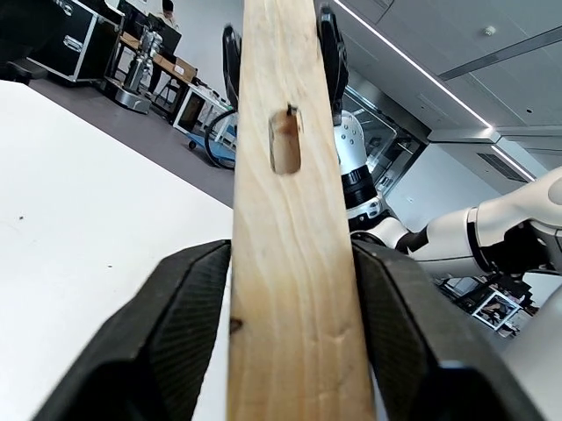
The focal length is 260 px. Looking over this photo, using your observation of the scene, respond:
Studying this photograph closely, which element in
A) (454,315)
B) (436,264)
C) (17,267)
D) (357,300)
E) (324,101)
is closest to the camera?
(454,315)

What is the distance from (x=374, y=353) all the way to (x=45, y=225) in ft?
1.151

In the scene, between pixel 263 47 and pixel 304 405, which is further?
pixel 263 47

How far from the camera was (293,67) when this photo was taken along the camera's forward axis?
0.384ft

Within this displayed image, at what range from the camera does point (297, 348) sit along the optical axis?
0.247 ft

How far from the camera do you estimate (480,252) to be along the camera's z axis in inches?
10.72

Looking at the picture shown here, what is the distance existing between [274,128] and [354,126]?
239mm

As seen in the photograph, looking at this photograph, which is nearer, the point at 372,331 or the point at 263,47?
the point at 372,331

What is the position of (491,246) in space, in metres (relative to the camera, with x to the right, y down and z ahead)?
(0.205, 0.017, 0.267)

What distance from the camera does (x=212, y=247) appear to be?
83 millimetres

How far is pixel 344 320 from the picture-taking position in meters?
0.078

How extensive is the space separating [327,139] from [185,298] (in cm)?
7.6

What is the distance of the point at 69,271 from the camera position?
25.4cm

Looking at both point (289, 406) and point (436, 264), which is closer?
point (289, 406)

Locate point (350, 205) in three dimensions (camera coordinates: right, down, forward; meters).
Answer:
(0.080, -0.029, 0.330)

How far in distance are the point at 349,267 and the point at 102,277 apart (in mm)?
279

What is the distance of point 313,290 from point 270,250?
19 mm

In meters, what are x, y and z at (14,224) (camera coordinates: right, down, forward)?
(-0.269, -0.005, 0.261)

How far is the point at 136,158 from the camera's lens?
556 millimetres

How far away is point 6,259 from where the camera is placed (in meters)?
0.226

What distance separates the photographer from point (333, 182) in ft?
0.316

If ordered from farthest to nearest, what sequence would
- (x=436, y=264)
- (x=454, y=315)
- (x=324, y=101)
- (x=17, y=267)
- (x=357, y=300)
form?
(x=436, y=264) → (x=17, y=267) → (x=324, y=101) → (x=357, y=300) → (x=454, y=315)

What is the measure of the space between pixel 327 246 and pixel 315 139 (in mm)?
44
